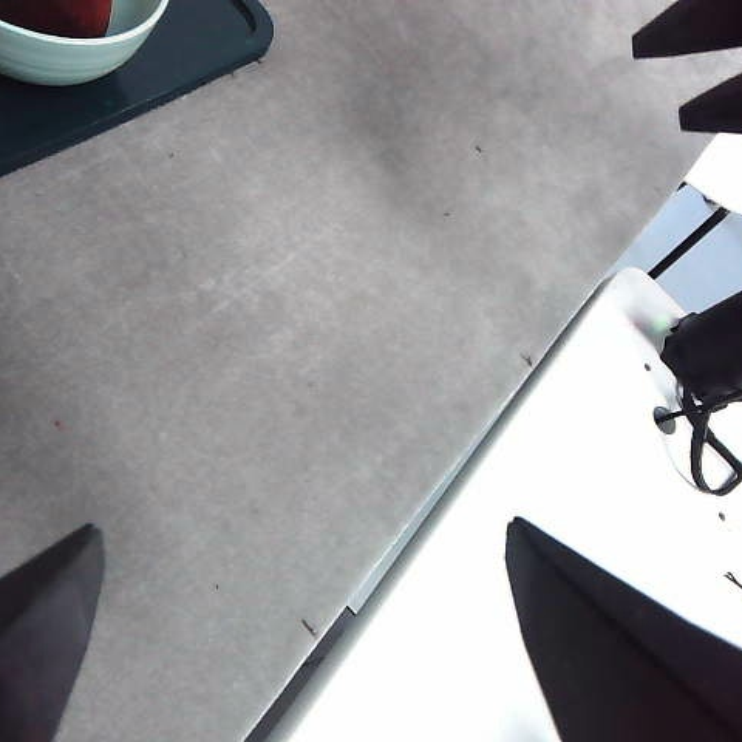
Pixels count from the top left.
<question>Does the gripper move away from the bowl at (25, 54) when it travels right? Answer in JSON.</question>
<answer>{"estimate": true}</answer>
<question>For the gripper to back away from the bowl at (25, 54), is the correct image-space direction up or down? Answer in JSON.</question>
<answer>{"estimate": "down"}</answer>
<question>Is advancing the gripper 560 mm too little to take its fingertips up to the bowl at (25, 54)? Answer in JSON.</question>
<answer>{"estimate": false}</answer>
